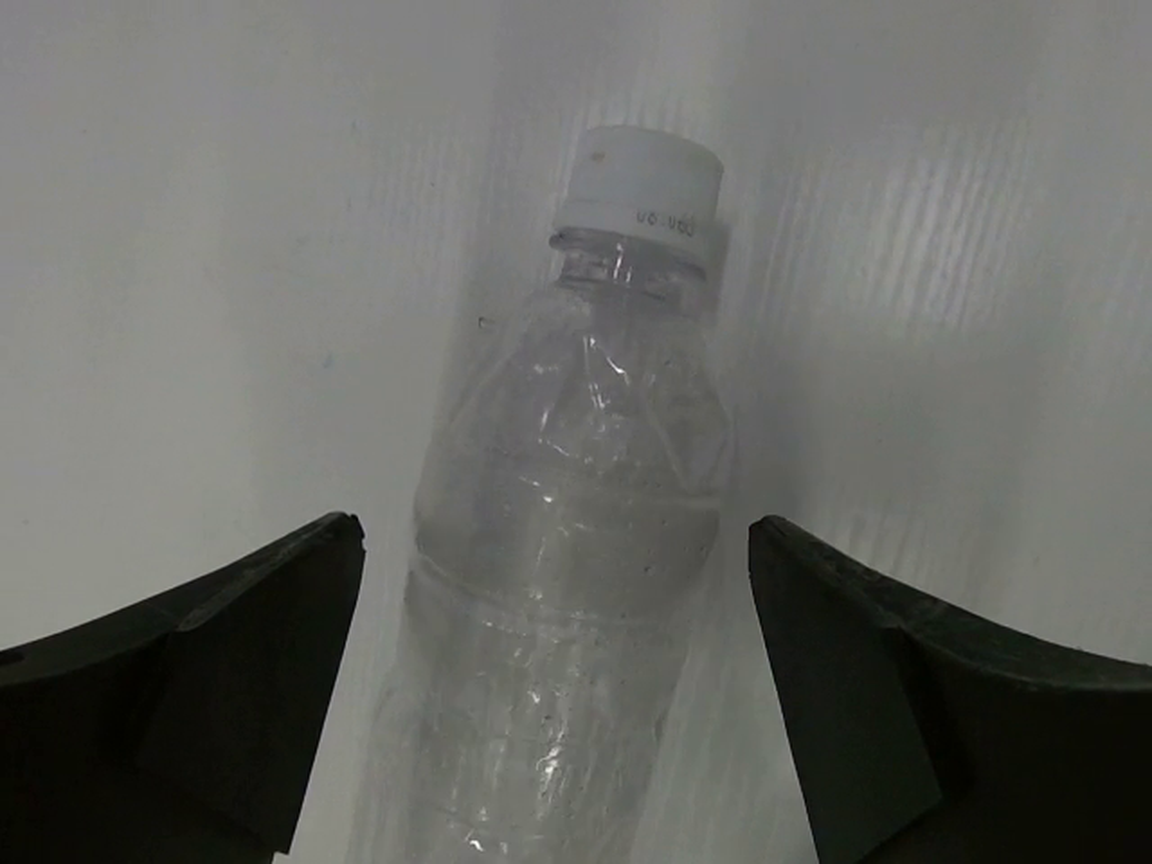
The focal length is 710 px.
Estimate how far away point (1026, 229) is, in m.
0.153
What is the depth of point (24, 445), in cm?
19.7
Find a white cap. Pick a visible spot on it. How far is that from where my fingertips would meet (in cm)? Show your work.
Where the fingertips would meet: at (553, 519), depth: about 14.9 cm
White cap: at (645, 184), depth: about 14.7 cm
Forward = object depth - fingertip depth = 14.7 - 14.9 = -0.2 cm
Right of the fingertips: about 1.9 cm
Down from the fingertips: about -7.0 cm
Distance = sqrt(forward^2 + right^2 + down^2) = sqrt((-0.2)^2 + 1.9^2 + (-7.0)^2) = 7.3 cm
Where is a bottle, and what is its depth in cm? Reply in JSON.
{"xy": [578, 459], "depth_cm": 14.0}
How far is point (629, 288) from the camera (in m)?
0.148
